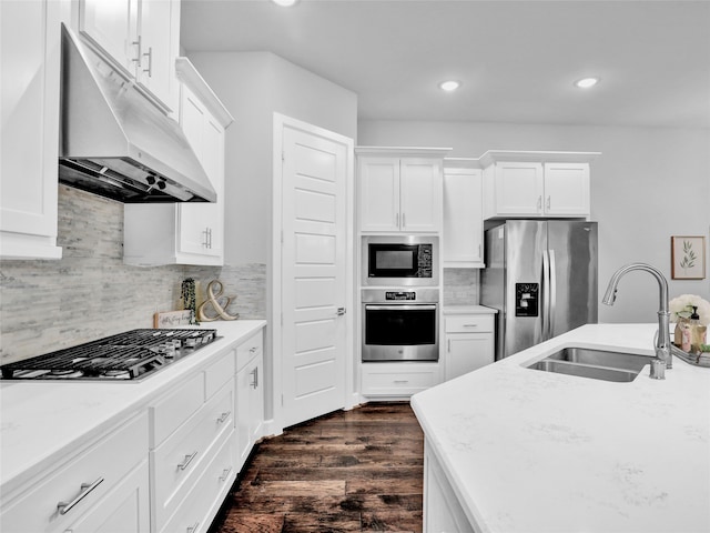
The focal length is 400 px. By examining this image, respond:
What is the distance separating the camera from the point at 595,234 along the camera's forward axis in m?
3.63

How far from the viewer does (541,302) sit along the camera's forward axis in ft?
11.9

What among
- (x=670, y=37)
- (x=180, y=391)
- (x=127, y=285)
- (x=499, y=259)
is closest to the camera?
(x=180, y=391)

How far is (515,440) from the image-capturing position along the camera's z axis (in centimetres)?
87

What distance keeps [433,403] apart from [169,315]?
1980 mm

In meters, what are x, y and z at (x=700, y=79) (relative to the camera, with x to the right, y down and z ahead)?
(3.03, -1.64, 3.50)

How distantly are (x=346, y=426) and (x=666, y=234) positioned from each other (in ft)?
14.1

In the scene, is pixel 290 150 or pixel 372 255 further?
pixel 372 255

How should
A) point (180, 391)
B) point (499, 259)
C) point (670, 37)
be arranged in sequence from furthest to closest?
point (499, 259) → point (670, 37) → point (180, 391)

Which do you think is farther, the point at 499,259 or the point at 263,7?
the point at 499,259

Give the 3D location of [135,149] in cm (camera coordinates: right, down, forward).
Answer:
(-70, -38, 128)

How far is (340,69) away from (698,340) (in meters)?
2.96

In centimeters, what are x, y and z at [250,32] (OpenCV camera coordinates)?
(-73, -163, 278)

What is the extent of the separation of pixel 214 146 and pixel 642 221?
185 inches

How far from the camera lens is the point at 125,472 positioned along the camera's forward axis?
3.65 feet

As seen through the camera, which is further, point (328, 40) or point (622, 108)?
point (622, 108)

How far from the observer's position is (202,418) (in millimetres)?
1667

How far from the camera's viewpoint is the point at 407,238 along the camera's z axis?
12.3 feet

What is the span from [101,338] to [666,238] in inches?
220

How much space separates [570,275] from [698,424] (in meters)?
2.92

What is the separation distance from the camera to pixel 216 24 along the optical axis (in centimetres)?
270

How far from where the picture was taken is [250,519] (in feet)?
6.49

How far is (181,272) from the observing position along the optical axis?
2.86m
